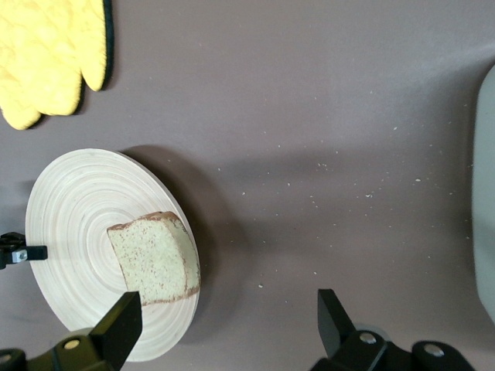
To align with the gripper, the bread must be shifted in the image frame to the right.
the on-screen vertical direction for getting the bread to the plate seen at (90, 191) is up
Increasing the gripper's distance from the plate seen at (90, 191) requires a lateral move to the right.
